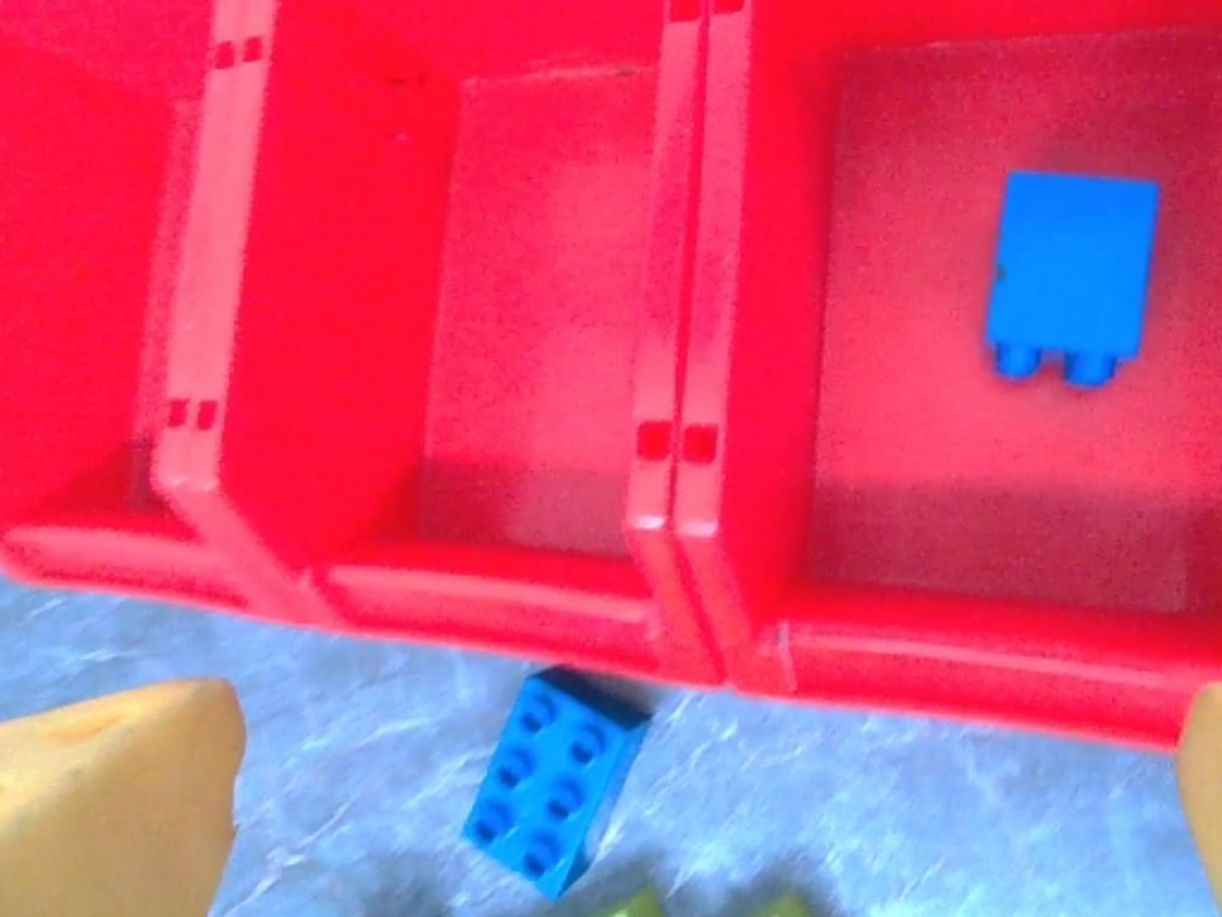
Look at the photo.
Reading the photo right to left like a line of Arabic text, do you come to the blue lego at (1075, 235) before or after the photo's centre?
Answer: before
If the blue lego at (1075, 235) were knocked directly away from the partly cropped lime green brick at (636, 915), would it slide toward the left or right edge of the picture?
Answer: right
